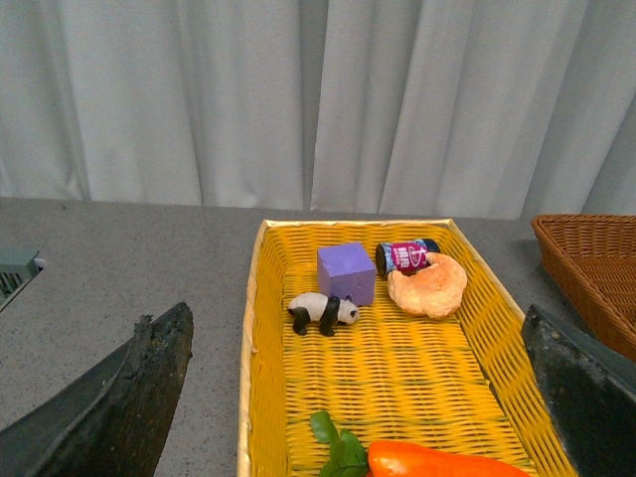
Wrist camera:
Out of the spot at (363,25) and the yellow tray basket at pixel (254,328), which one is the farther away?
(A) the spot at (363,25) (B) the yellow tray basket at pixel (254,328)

A

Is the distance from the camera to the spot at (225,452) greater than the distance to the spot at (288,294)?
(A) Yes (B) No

B

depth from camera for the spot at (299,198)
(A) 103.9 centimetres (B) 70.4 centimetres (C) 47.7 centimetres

B

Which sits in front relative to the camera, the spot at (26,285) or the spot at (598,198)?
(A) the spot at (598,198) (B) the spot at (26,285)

B

